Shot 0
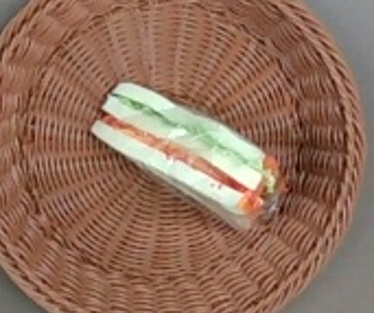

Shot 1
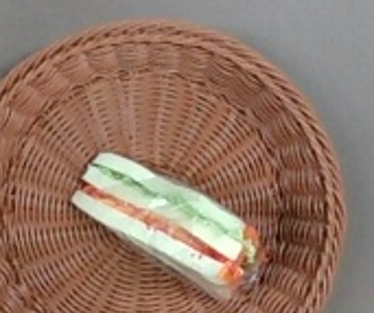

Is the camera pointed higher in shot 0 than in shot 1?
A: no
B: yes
A
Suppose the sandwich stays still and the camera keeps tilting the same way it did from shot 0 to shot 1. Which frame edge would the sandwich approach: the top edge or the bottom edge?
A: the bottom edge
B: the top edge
A
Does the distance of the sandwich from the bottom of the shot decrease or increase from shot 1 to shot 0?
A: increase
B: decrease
A
